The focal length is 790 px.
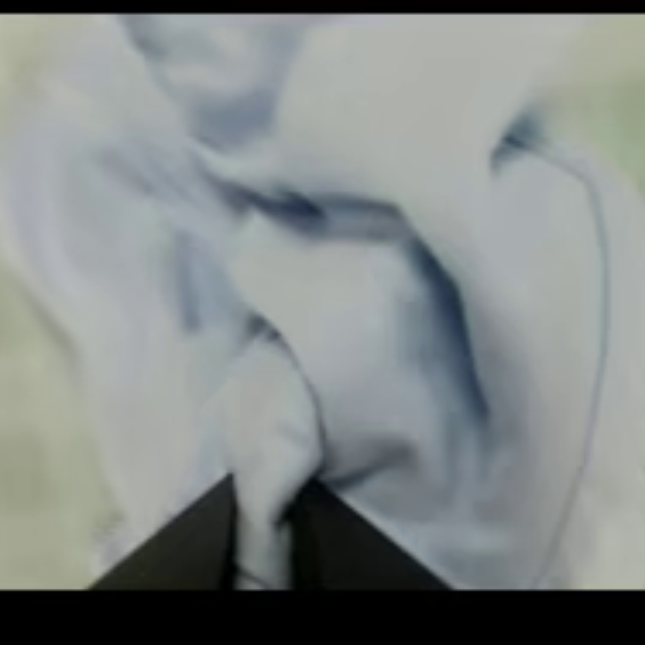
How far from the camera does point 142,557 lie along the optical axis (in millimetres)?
138

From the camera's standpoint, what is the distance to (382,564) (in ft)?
0.47

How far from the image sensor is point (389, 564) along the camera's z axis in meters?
0.14

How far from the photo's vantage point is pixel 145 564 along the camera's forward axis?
136mm
